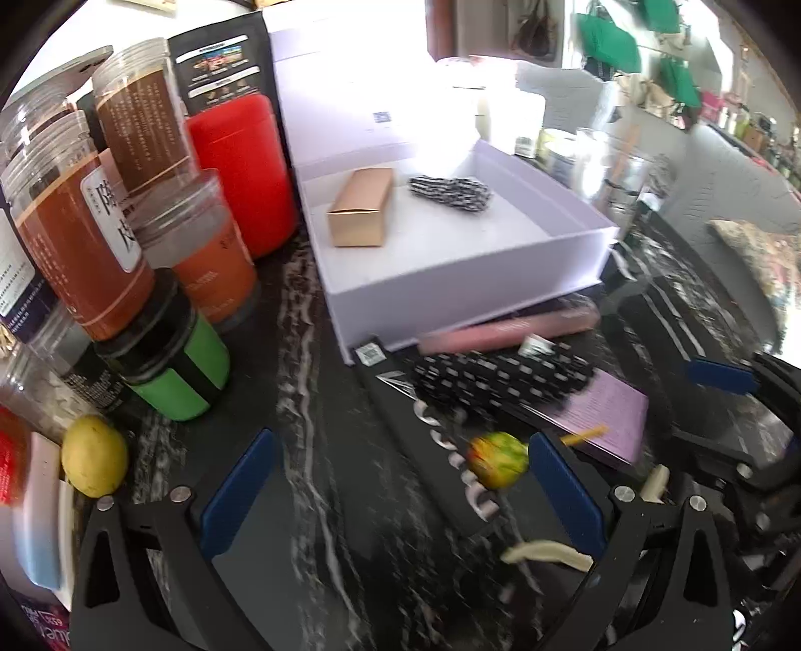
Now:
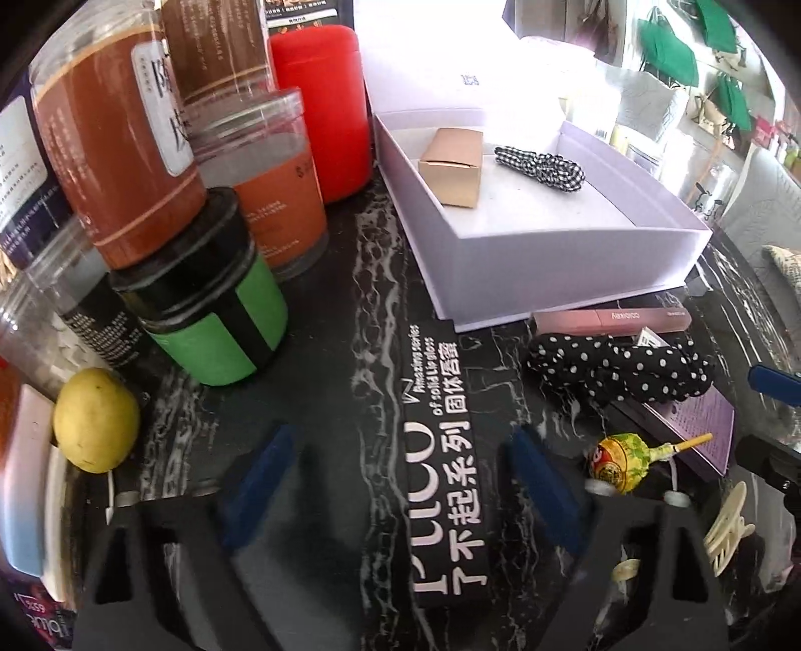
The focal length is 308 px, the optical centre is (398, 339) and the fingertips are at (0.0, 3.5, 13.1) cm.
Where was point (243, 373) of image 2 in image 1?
[199, 410]
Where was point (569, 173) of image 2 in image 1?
[474, 195]
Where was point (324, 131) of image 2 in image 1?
[247, 198]
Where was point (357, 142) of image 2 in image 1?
[277, 200]
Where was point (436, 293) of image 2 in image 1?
[340, 331]
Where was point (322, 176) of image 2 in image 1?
[249, 237]
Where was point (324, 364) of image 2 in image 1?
[257, 397]
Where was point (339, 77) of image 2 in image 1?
[255, 146]
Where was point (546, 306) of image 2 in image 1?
[440, 327]
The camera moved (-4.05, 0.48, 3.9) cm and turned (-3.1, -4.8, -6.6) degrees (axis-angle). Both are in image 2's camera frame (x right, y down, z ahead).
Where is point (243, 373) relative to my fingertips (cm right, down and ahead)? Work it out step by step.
In image 1: (199, 410)
Lens distortion: too large to triangulate
Estimated depth ≈ 13.8 cm
Right of the camera ≈ -7.7 cm
Down from the camera ≈ 1.7 cm
Offset = (right, down, depth) - fingertips = (-7.7, 1.7, 13.8) - (0.0, 3.5, 13.1) = (-7.7, -1.8, 0.7) cm
Would closing now pinch that exact spot? no
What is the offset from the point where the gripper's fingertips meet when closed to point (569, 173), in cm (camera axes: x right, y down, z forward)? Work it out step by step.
In image 1: (474, 195)
Lens distortion: too large to triangulate
Estimated depth ≈ 21.1 cm
Right of the camera ≈ 15.0 cm
Down from the camera ≈ -14.6 cm
Offset = (right, down, depth) - fingertips = (15.0, -14.6, 21.1) - (0.0, 3.5, 13.1) = (15.0, -18.1, 8.0) cm
Would closing now pinch that exact spot? no
